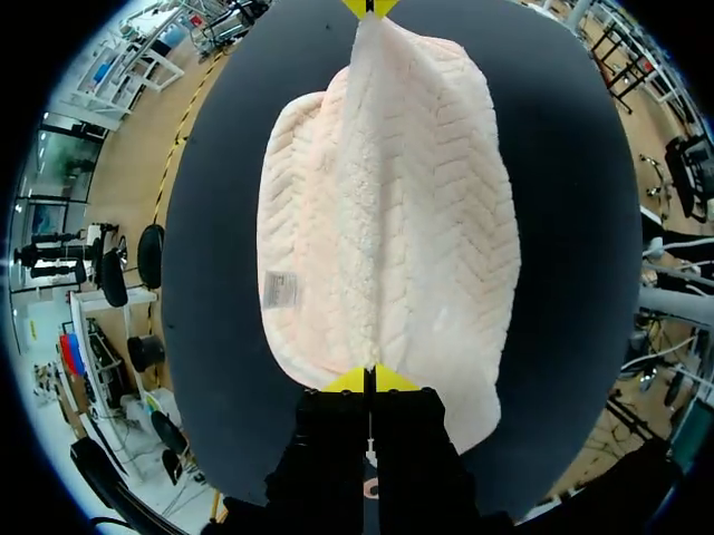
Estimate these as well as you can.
I want to know how far the spot at pixel (302, 347) is from the camera. Answer in centimeters. Just the number.
=> 17.7
Which is the more distant of the spot at pixel (317, 138) and the spot at pixel (230, 337)?
=> spot at pixel (230, 337)
So which is further, the spot at pixel (404, 168) or the spot at pixel (262, 234)?
=> spot at pixel (262, 234)
Compute the depth of the spot at pixel (428, 303) in camera coordinates. Answer in centimeters. Just the number.
=> 14.9
Please report the distance between the lens and the spot at pixel (326, 78). Answer in centimeters. Just the number.
=> 19.7
